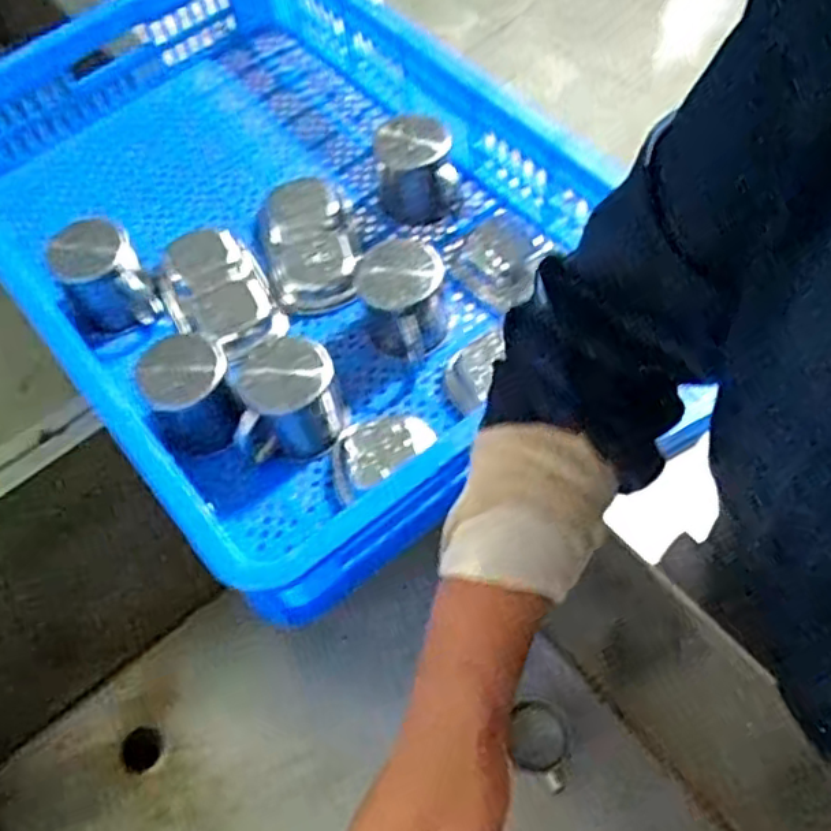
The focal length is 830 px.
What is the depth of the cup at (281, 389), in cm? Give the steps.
Opposite edges: (292, 335), (292, 458)
Physical size ≈ 9.2 cm
Apparent size = 458 − 335 = 123 px
Distance from the camera = focal length × physical size ÷ apparent size = 830 × 9.2 ÷ 123 = 62.1 cm
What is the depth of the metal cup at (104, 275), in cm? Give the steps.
Opposite edges: (73, 221), (131, 329)
Physical size ≈ 10.3 cm
Apparent size = √((131 − 73)² + (329 − 221)²) = 123 px
Distance from the camera = focal length × physical size ÷ apparent size = 830 × 10.3 ÷ 123 = 69.5 cm
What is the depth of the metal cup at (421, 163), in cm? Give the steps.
Opposite edges: (414, 113), (414, 226)
Physical size ≈ 9.9 cm
Apparent size = 226 − 113 = 113 px
Distance from the camera = focal length × physical size ÷ apparent size = 830 × 9.9 ÷ 113 = 72.7 cm
